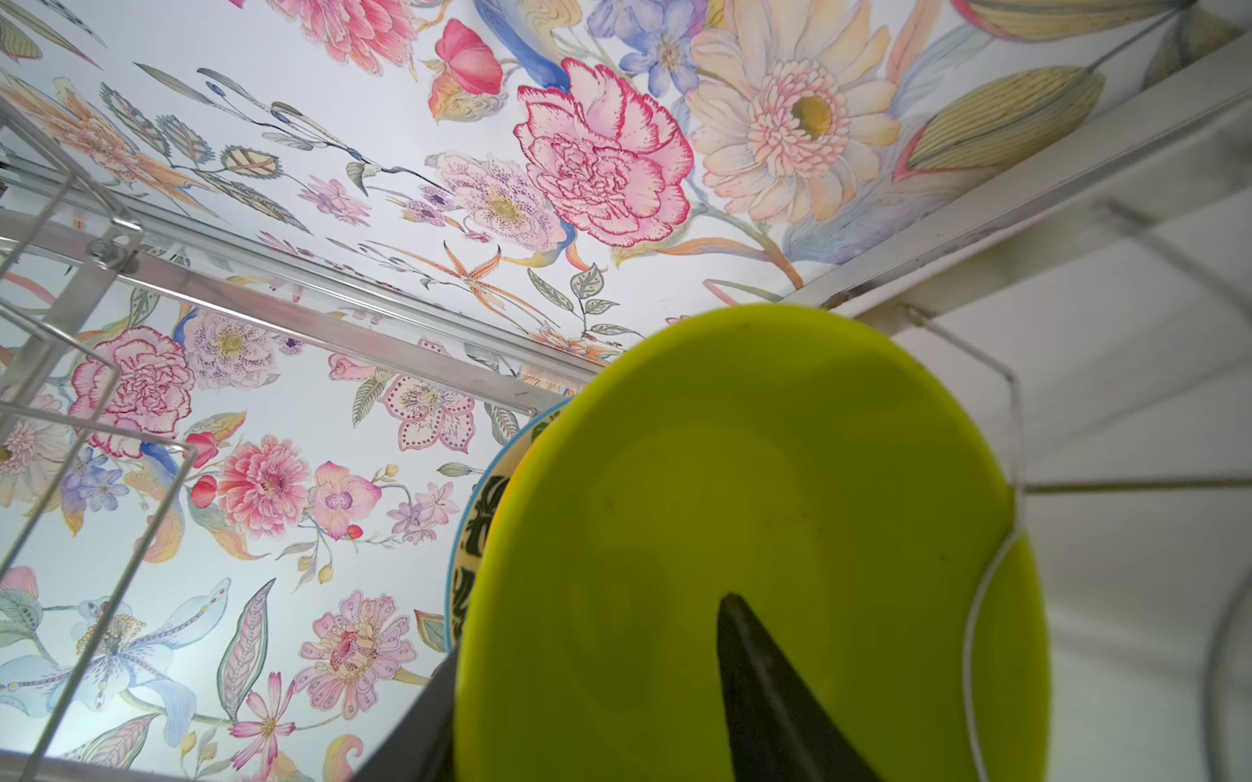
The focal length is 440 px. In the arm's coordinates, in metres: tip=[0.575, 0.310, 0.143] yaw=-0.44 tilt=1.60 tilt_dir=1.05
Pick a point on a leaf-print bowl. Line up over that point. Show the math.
Leaf-print bowl: pixel (484, 498)
Where the gripper would land: (1058, 762)
Offset right in the picture ≈ -0.022 m
Offset up in the picture ≈ 0.052 m
Picture right, in the arm's axes = (cos(yaw), sin(yaw)) = (cos(-0.44), sin(-0.44)) = (0.905, -0.426)
Picture up, in the arm's axes = (-sin(yaw), cos(yaw)) = (0.426, 0.905)
Move = offset right × picture right + offset up × picture up = -0.022 × (0.905, -0.426) + 0.052 × (0.426, 0.905) = (0.002, 0.056) m
Goal = tip + move = (0.575, 0.310) + (0.002, 0.056) = (0.577, 0.366) m
Distance to move = √(0.002² + 0.056²) = 0.056 m
Lined up to begin with (within 0.02 m)? 0.056 ≥ 0.02, so no
